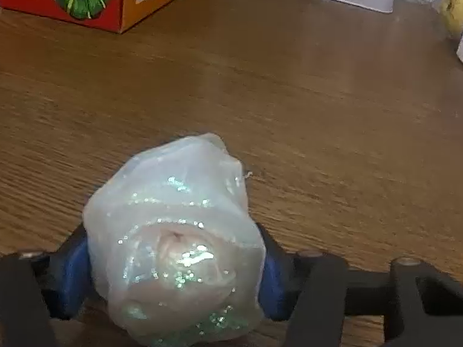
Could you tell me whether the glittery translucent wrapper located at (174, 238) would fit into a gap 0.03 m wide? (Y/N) N
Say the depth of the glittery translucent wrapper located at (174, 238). I'd estimate 11 cm.
